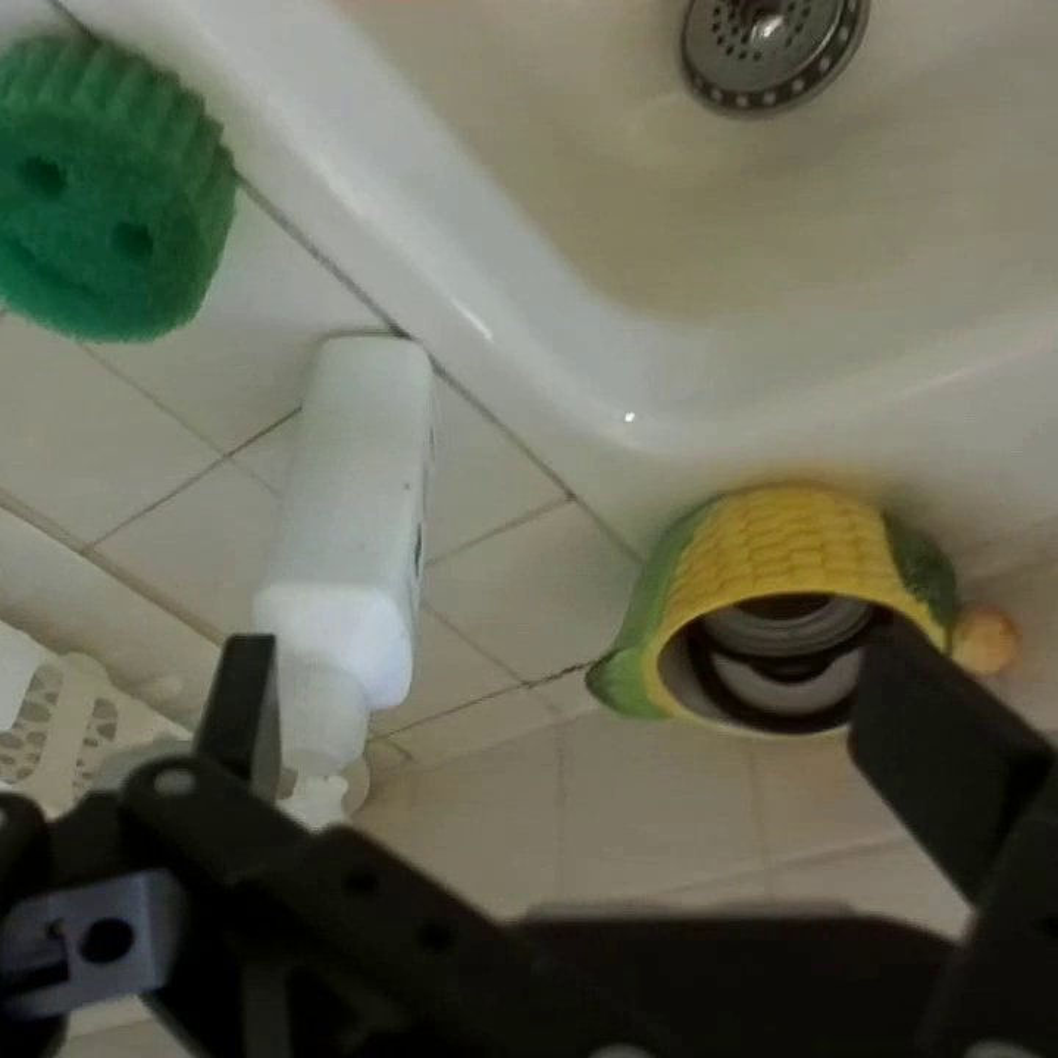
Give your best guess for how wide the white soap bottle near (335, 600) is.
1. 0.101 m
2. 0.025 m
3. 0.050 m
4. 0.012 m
3.

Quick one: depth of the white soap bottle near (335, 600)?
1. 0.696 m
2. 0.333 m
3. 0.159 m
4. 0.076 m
2.

